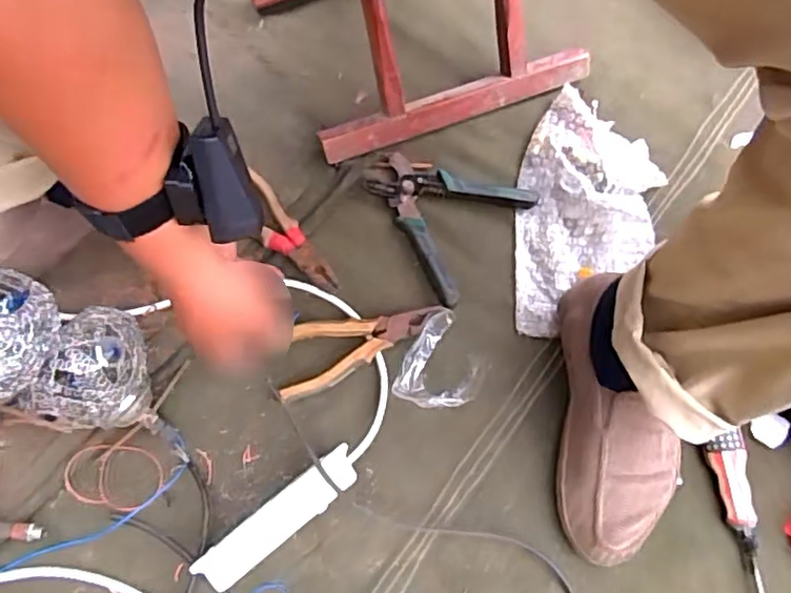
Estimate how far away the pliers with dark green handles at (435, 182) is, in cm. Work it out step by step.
Edges: (364, 176), (537, 203)
True size ≈ 17.9 cm
Size in pixels = √((537 − 364)² + (203 − 176)²) = 175 px
Focal length ≈ 640 px
Depth = focal length × true size ÷ size in pixels = 640 × 17.9 ÷ 175 = 65.5 cm
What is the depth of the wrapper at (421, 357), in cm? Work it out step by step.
Edges: (437, 307), (437, 409)
True size ≈ 9.4 cm
Size in pixels = 409 − 307 = 102 px
Depth = focal length × true size ÷ size in pixels = 640 × 9.4 ÷ 102 = 59.0 cm
